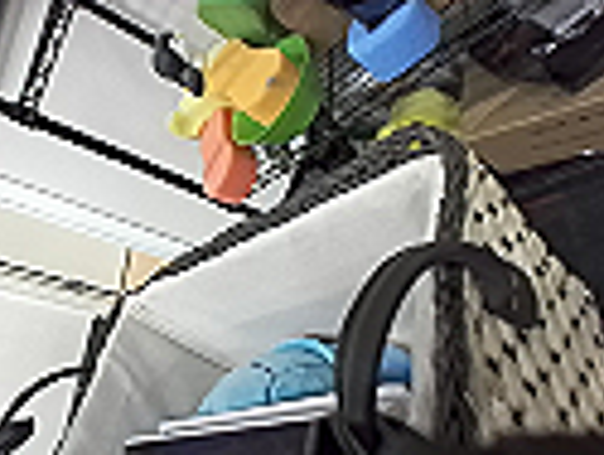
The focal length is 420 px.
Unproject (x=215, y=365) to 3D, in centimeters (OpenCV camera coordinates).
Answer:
(-9.5, 15.0, 45.2)

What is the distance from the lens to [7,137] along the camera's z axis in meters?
1.325

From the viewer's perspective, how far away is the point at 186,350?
0.441 meters

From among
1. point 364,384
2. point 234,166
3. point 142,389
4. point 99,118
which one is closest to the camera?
point 364,384

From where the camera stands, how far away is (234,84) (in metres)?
0.745

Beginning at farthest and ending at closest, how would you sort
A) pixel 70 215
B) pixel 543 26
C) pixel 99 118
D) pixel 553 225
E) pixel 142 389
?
pixel 70 215, pixel 99 118, pixel 553 225, pixel 543 26, pixel 142 389

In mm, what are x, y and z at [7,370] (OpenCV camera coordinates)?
(-1879, 910, 2569)

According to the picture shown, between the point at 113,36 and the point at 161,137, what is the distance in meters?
0.368

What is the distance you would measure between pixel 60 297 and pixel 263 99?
8.867ft

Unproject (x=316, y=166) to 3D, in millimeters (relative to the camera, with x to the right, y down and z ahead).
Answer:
(32, -138, 969)

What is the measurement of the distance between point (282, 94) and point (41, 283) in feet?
8.891

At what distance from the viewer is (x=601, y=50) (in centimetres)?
60.8

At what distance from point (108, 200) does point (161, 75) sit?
3.026 feet

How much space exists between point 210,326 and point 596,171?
907mm

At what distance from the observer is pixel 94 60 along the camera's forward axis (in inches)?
41.91

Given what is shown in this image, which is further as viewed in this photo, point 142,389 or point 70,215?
point 70,215

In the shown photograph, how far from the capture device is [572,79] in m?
0.637

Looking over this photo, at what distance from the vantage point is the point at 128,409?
0.385 m

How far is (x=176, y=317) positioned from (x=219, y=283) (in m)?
0.086

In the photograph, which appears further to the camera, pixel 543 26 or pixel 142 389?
pixel 543 26

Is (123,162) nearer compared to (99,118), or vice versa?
(123,162)

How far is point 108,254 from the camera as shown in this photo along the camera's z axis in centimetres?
300.5

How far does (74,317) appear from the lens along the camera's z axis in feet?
9.433
